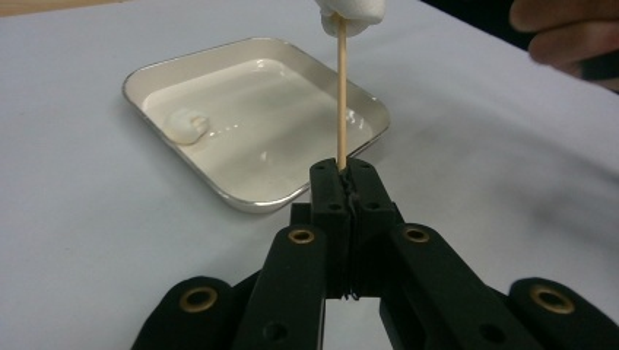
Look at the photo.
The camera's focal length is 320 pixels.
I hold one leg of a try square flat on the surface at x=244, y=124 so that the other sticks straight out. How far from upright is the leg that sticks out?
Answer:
1°
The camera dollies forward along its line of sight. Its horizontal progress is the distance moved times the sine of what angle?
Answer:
42°
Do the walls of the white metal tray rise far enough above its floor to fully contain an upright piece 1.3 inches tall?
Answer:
no
